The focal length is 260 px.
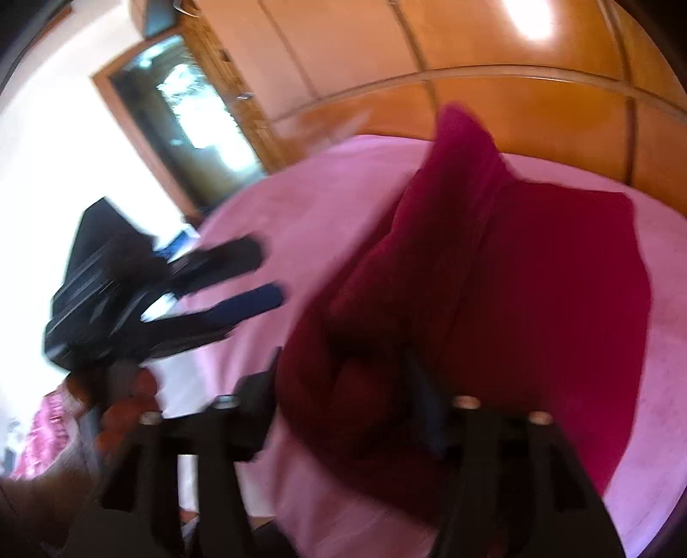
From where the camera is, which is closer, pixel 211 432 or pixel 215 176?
pixel 211 432

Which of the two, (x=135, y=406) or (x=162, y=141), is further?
(x=162, y=141)

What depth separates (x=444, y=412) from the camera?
7.1 centimetres

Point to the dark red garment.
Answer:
(537, 301)

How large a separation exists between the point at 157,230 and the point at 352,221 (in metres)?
2.31

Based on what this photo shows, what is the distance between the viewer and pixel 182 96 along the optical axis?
2.23 metres

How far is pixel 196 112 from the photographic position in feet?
7.99

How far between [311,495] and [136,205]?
251.3 cm

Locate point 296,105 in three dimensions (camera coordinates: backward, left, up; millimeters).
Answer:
(-765, 164, 634)

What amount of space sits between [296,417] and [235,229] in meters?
0.50

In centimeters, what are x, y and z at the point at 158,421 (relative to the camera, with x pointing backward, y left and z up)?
(-6.2, 6.0, -4.5)

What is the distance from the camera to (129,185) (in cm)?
158.9

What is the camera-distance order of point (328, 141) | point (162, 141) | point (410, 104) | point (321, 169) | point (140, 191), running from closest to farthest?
point (410, 104), point (321, 169), point (328, 141), point (140, 191), point (162, 141)

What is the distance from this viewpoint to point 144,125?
220.6 cm

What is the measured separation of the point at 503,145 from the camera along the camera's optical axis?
382mm

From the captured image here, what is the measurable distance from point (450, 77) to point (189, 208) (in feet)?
7.57

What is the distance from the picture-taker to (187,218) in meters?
2.00

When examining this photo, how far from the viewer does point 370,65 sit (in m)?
0.44
